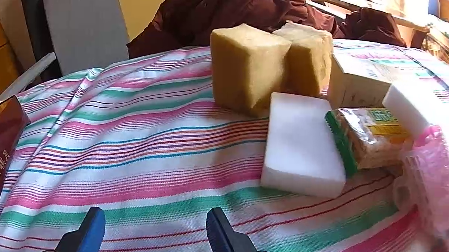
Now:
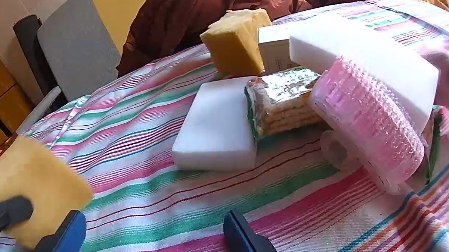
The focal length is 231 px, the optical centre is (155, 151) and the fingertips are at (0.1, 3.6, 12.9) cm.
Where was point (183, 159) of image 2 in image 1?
[275, 178]
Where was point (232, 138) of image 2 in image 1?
[326, 166]
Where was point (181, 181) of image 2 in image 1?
[268, 201]
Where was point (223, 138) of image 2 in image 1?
[316, 163]
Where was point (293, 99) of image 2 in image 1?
[384, 143]
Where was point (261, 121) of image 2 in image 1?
[358, 156]
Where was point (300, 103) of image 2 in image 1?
[389, 147]
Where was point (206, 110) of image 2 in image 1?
[289, 127]
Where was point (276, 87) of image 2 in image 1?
[367, 126]
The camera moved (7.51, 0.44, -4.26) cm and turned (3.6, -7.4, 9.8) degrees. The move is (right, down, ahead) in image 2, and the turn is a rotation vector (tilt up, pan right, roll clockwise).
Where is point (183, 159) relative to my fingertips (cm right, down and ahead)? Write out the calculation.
In image 1: (275, 178)
Lens distortion: too large to triangulate
Estimated depth ≈ 16.3 cm
Right of the camera = (x - centre x) * depth / focal length = (183 - 155) * 16.3 / 231 = 2.0 cm
Down from the camera = (y - centre y) * depth / focal length = (159 - 151) * 16.3 / 231 = 0.6 cm
From the fingertips = (right, down, depth) - fingertips = (2.0, 0.6, 16.3) - (0.1, 3.6, 12.9) = (1.9, -3.0, 3.4) cm
Between the fingers? no
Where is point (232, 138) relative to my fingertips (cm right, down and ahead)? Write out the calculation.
In image 1: (326, 166)
Lens distortion: too large to triangulate
Estimated depth ≈ 14.5 cm
Right of the camera ≈ 5.1 cm
Down from the camera ≈ -0.8 cm
From the fingertips = (right, down, depth) - fingertips = (5.1, -0.8, 14.5) - (0.1, 3.6, 12.9) = (5.0, -4.4, 1.6) cm
Between the fingers? no
